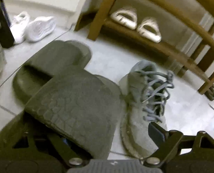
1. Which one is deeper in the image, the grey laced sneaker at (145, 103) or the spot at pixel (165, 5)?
spot at pixel (165, 5)
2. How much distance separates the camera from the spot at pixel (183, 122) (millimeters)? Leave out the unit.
343
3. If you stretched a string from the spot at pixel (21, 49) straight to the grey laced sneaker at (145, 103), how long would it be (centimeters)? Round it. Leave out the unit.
34
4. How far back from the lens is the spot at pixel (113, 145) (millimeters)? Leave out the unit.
210
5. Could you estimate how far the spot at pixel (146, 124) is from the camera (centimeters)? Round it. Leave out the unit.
22
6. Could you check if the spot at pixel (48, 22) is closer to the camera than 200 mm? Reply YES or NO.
NO.
